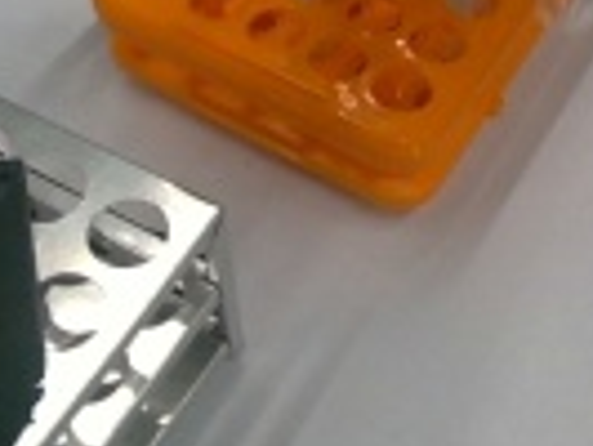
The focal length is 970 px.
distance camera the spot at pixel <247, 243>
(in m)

0.313 m

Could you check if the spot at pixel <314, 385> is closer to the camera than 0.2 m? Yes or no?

no

